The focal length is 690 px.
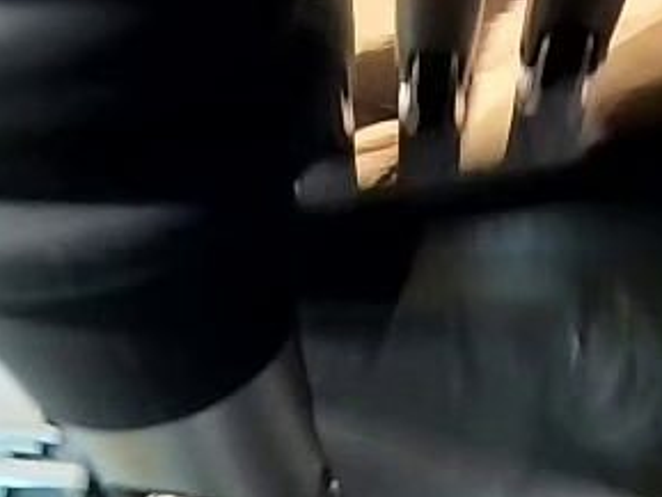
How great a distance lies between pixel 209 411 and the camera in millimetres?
80

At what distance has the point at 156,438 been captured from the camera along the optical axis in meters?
0.08

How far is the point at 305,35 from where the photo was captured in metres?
0.10

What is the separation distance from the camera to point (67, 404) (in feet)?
0.26

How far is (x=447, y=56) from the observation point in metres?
0.13

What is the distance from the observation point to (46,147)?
56 millimetres

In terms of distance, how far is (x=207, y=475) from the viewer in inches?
3.31
